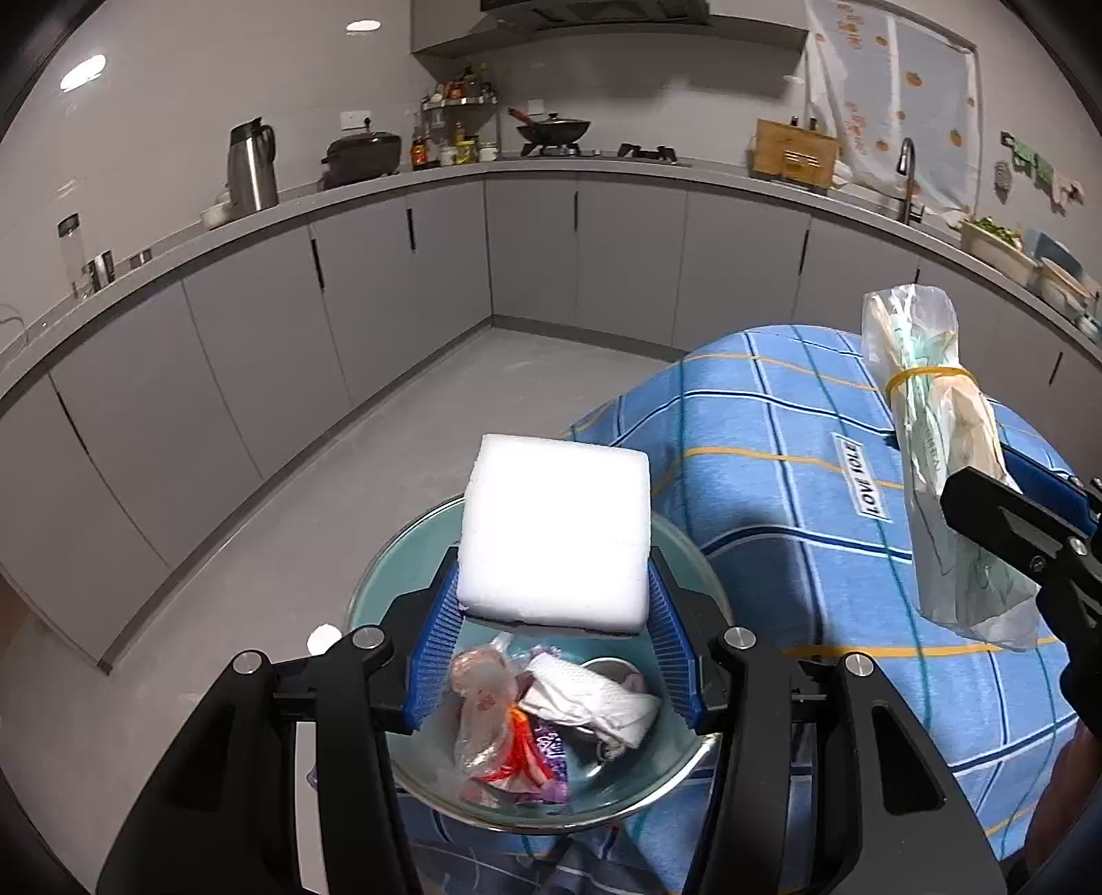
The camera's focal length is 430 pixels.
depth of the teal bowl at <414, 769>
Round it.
From the lens, the teal bowl at <414, 769> is about 16 cm away.

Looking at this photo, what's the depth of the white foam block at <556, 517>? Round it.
By my estimate, the white foam block at <556, 517> is 12 cm from the camera.

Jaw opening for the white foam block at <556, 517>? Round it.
The white foam block at <556, 517> measures 5 cm across.

